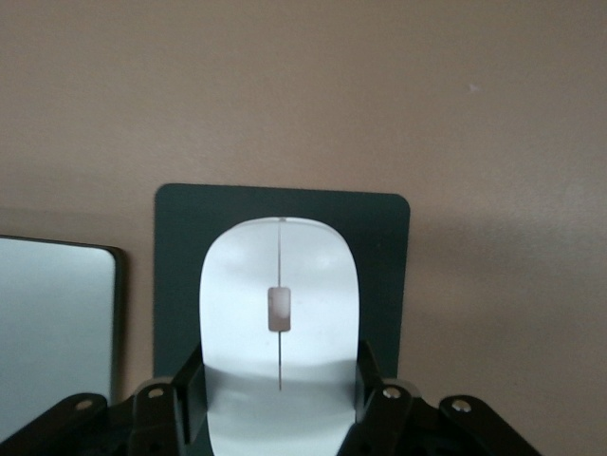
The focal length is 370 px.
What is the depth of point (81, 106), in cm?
23.4
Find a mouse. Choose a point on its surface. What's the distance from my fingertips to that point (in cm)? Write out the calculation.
Where the fingertips would meet: pixel (283, 371), depth ~ 16.4 cm
Mouse: pixel (279, 279), depth ~ 12.3 cm
Forward = object depth - fingertip depth = 12.3 - 16.4 = -4.1 cm
Right of the fingertips ~ 0.1 cm
Down from the fingertips ~ -4.6 cm
Straight-line distance = sqrt(forward**2 + right**2 + down**2) = sqrt((-4.1)**2 + 0.1**2 + (-4.6)**2) = 6.2 cm
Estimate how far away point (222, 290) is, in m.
0.124
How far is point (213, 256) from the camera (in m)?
0.124
